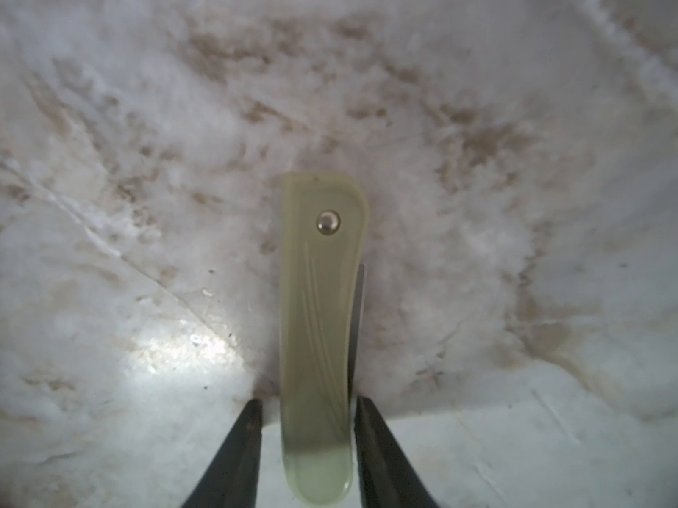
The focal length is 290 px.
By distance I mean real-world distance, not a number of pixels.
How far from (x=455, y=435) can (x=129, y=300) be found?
0.378ft

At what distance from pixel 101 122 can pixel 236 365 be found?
0.073m

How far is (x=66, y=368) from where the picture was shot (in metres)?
0.083

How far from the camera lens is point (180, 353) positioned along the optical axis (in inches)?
3.37

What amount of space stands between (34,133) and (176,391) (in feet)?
0.257

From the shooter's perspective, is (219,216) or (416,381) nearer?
(219,216)

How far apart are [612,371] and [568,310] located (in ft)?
0.093

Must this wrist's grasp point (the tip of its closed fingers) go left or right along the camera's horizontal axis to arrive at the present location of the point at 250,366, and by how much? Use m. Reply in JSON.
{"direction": "left", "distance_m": 0.020}

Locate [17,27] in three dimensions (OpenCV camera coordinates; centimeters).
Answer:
(-7.4, -4.8, 5.8)

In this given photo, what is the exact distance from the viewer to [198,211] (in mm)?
74

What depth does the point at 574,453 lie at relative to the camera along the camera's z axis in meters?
0.111

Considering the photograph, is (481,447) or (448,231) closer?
(448,231)

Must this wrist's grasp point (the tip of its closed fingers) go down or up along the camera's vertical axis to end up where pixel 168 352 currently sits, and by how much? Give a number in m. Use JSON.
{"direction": "up", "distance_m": 0.021}

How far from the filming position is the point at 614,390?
104 mm

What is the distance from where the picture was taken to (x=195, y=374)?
0.289ft

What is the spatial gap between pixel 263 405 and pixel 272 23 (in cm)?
10.2

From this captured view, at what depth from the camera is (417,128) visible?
0.241 ft

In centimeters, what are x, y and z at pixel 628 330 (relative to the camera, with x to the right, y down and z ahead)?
(8.8, 2.2, 9.7)

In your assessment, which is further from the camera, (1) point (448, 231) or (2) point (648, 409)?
(2) point (648, 409)

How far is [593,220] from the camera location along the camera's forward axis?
0.085m

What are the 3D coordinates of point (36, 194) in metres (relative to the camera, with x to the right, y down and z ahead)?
(-0.081, -0.015, 0.068)

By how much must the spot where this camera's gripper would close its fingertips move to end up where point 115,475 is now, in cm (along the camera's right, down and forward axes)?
(-7.3, 2.6, 0.2)

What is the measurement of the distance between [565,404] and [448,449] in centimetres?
4.1

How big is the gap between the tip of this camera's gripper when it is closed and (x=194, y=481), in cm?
5.3

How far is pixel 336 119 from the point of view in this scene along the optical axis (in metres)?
0.071
